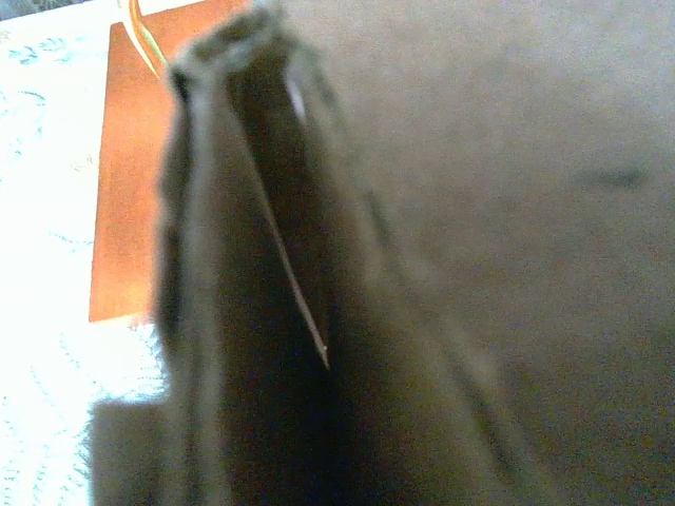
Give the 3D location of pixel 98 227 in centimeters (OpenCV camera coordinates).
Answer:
(-12.9, -1.4, 21.7)

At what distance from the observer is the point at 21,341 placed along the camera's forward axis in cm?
21.8

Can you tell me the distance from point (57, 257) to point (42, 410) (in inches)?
3.29

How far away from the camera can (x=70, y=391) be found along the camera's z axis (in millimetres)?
204

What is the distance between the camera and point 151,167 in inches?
8.93

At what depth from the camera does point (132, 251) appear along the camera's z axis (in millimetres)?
208

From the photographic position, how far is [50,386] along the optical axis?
20.6cm

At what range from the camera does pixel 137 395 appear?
0.198 m

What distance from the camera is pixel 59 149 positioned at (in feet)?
0.870

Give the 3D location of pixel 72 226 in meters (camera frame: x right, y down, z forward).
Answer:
(-0.159, -0.016, 0.241)

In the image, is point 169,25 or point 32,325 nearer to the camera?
point 32,325

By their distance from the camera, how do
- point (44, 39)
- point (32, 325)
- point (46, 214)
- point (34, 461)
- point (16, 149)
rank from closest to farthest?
point (34, 461)
point (32, 325)
point (46, 214)
point (16, 149)
point (44, 39)

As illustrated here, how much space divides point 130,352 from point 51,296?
6.2 centimetres

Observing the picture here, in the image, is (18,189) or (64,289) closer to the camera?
(64,289)

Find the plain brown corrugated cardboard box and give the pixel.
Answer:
(506, 211)

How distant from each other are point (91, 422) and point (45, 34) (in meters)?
0.294

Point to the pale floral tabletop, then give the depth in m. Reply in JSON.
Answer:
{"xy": [42, 211], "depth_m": 0.248}

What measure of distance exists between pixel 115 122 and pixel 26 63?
129 millimetres

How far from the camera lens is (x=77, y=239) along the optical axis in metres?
0.237
